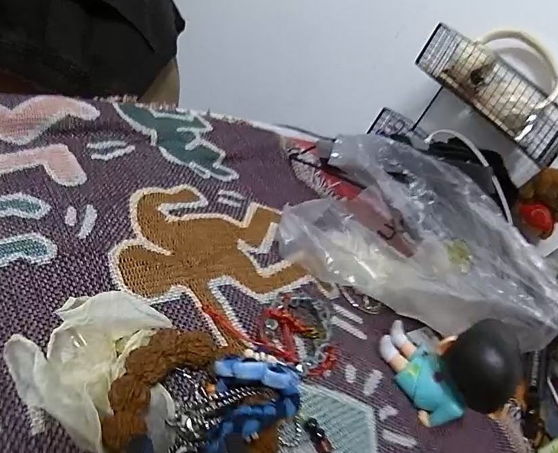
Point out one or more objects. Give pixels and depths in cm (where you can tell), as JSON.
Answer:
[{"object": "blue bead bracelet", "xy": [257, 386]}, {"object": "crumpled plastic bag", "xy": [415, 228]}, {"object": "blue-clothed figurine", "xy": [456, 373], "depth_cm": 24.7}, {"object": "silver chain", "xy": [200, 413]}, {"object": "brown knobbly bead bracelet", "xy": [142, 373]}, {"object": "black garment", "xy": [4, 19], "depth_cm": 39.2}]

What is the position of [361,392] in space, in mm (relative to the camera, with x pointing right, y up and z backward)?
(59, -106, -257)

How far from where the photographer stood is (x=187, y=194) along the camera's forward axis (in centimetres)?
33.1

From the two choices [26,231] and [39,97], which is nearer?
[26,231]

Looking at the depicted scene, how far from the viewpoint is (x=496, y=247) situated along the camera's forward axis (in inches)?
14.05

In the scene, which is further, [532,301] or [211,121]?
[211,121]

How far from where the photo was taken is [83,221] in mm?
246

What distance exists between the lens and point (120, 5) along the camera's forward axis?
0.47 m

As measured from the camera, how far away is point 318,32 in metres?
0.94

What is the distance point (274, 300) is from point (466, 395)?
147 mm

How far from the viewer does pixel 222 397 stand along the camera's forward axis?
169mm

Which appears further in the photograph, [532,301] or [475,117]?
[475,117]

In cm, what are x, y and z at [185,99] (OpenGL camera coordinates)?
(-27.4, 41.9, -127.8)

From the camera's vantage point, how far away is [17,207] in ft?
0.74

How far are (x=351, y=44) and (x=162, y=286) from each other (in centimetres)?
84.1

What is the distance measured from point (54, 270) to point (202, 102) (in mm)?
1112

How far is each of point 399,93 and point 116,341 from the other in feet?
2.68

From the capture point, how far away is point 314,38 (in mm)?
955
